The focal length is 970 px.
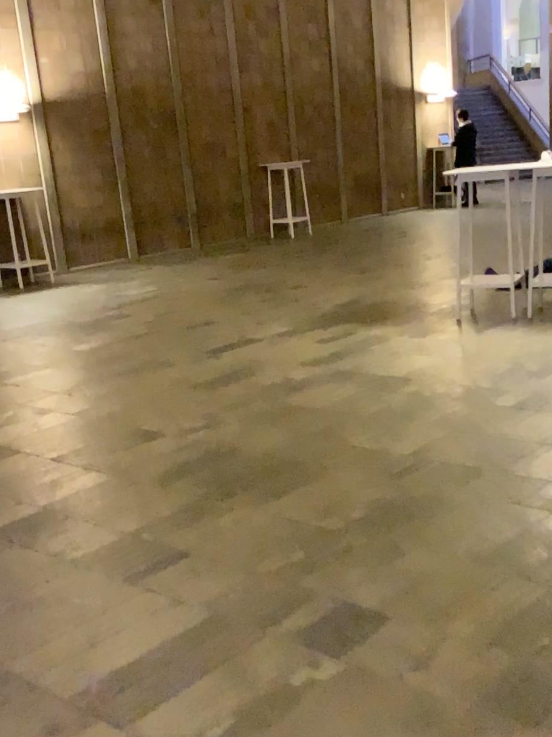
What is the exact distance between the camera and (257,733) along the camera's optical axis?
2.56 metres

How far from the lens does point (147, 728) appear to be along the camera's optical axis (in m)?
2.64

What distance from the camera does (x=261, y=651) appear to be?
2.99 metres

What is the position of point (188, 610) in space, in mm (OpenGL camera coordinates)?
(-297, -827, -3305)

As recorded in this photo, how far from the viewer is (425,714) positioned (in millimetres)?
2562

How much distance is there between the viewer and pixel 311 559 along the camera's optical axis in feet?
11.8

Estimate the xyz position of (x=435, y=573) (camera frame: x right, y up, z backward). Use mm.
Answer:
(565, -730, -3391)

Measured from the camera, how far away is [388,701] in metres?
2.65

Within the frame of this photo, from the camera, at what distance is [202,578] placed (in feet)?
11.6

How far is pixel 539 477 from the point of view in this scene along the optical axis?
4176 mm

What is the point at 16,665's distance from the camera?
306 centimetres
